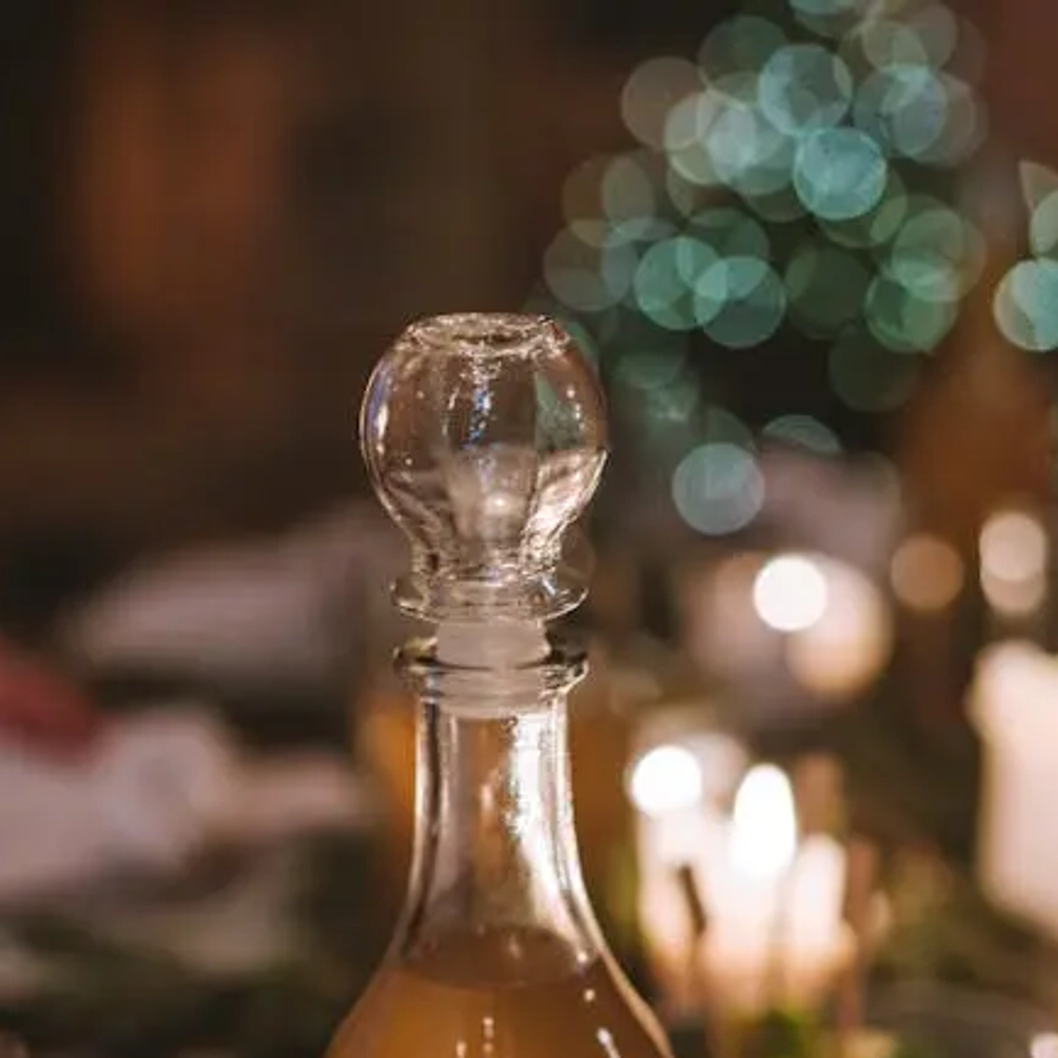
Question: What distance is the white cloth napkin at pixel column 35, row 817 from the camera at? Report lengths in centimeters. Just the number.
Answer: 117.8

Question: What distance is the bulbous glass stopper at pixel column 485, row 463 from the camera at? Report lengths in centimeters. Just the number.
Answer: 72.6

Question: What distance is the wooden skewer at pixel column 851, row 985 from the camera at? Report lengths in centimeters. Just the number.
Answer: 87.1

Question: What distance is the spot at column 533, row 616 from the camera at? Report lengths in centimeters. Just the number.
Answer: 73.3

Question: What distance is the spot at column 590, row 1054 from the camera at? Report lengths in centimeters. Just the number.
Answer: 74.7

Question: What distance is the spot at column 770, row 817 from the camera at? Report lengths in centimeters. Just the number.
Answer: 97.4

